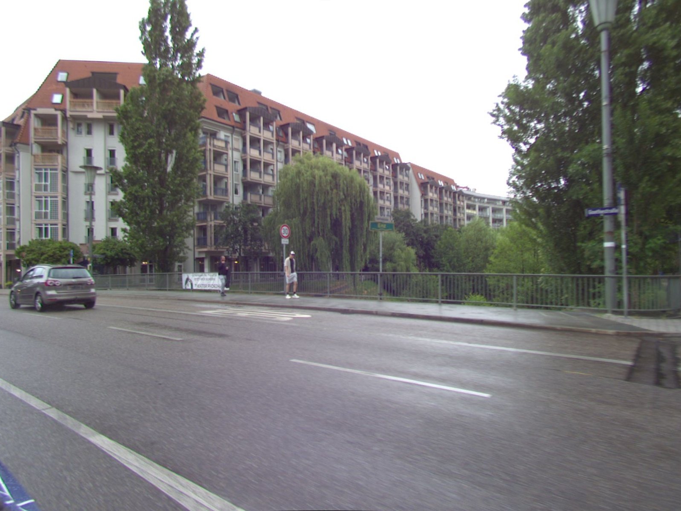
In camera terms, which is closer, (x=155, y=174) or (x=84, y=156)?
(x=155, y=174)

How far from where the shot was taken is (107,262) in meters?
39.9

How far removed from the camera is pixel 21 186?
1808 inches

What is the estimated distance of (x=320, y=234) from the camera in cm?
4465

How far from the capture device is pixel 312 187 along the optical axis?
45.5 metres

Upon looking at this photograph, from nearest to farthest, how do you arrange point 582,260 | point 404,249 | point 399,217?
point 582,260 < point 404,249 < point 399,217

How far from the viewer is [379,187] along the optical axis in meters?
75.9

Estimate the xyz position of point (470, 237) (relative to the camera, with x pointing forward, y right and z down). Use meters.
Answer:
(77.20, 23.32, -3.17)

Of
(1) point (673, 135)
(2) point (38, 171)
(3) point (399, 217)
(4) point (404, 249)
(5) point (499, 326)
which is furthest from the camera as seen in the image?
(3) point (399, 217)

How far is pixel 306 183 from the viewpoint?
43306mm

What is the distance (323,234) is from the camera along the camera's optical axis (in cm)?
4599

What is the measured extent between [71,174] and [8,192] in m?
8.70

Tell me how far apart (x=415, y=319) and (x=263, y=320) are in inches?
159

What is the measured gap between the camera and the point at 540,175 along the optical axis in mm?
15662

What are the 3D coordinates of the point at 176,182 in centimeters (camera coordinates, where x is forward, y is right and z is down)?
(3309, -1297, -558)

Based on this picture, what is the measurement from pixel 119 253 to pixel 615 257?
128 ft

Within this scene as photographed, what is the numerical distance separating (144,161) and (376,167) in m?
48.8

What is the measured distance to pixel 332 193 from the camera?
44.6 m

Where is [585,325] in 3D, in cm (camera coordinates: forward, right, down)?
(942, 533, 149)

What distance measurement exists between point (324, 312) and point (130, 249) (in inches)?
1080

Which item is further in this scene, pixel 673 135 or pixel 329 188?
pixel 329 188

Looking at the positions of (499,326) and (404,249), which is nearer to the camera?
(499,326)

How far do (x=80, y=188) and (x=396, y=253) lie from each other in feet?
130
